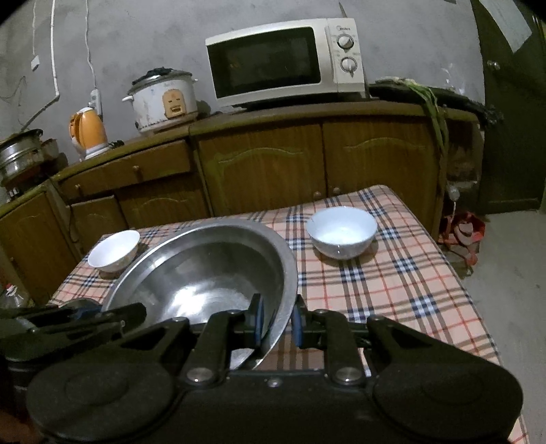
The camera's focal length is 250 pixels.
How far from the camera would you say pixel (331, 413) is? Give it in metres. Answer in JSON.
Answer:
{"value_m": 0.043}
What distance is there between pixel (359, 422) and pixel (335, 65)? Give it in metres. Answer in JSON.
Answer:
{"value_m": 0.797}
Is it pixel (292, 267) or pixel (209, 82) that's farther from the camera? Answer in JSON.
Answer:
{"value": "pixel (209, 82)"}
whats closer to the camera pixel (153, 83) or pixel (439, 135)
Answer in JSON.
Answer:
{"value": "pixel (439, 135)"}
